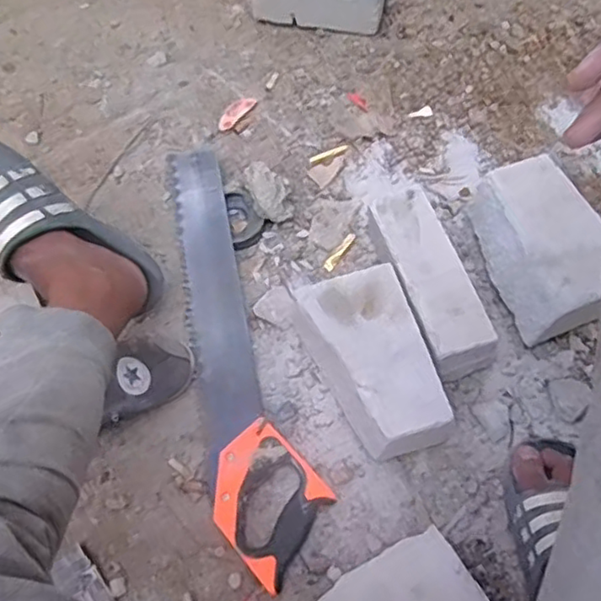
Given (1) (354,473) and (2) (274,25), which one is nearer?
(1) (354,473)

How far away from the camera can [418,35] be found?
1.000 m

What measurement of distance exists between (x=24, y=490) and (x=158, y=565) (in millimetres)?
334

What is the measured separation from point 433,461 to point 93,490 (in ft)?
1.240

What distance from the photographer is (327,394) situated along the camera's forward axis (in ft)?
2.388

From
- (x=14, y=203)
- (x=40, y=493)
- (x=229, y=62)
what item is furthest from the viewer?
(x=229, y=62)

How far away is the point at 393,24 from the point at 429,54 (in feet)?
0.289

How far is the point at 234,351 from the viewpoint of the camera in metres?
0.750

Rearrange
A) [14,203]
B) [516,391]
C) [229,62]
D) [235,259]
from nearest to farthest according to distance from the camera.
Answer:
1. [14,203]
2. [516,391]
3. [235,259]
4. [229,62]

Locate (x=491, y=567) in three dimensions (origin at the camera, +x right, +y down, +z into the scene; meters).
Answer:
(0.195, 0.272, 0.632)

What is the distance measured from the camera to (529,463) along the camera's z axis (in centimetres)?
64.8

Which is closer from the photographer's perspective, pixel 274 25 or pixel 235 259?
pixel 235 259

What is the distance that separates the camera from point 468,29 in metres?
1.006

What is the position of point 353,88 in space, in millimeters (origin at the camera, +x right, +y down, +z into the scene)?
(80, -317, 945)

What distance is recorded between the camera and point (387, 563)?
1.858 ft

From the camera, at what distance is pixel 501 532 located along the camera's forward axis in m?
0.651

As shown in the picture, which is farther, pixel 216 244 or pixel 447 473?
pixel 216 244

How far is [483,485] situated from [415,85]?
1.944 feet

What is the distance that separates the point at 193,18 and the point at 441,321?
71.0cm

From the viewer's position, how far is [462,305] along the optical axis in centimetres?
68.9

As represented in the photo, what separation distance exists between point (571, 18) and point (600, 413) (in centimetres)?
88.0

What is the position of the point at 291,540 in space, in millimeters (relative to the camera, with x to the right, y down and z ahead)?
(-9, 244, 633)

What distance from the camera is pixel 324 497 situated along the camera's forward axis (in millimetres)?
651
